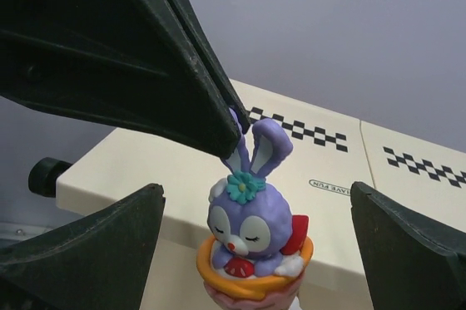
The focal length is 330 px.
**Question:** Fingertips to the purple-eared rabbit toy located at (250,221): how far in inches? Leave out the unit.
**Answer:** 1.0

